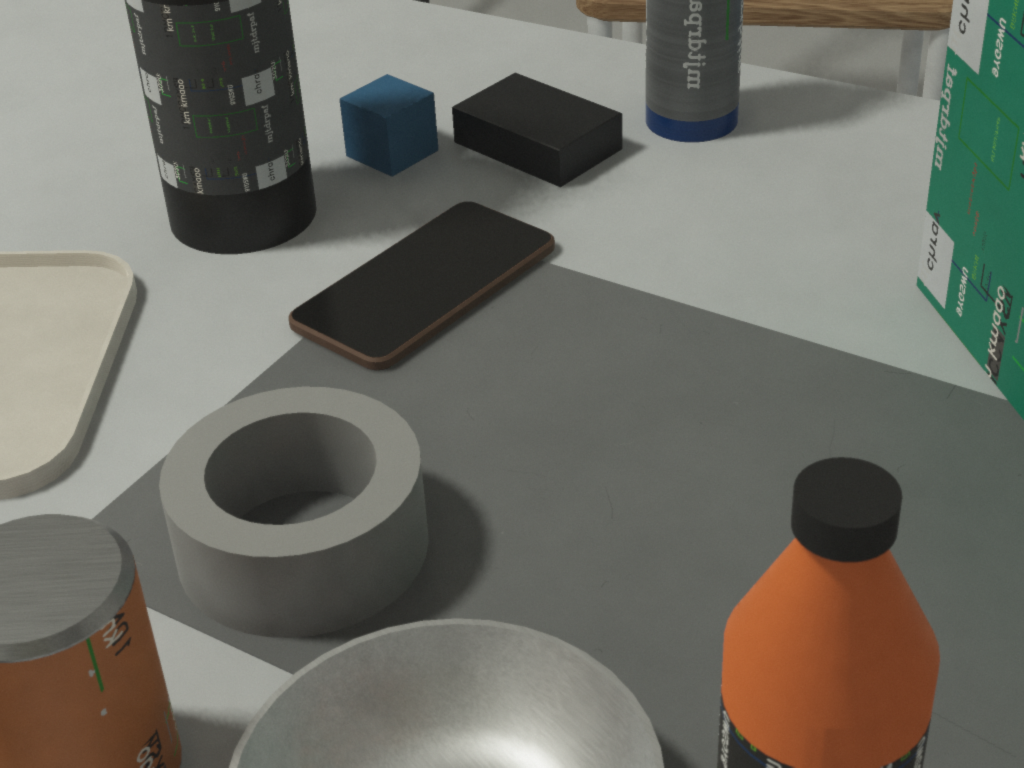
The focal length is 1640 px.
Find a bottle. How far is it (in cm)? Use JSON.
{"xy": [831, 638], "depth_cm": 46.6}
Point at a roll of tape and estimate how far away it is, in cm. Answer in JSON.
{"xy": [307, 557], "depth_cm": 67.9}
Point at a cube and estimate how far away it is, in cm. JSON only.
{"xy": [389, 124], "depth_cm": 99.2}
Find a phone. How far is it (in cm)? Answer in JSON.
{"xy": [420, 285], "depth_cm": 90.1}
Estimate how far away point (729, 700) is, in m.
0.499
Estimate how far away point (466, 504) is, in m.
0.769
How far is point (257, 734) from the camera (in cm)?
61.4
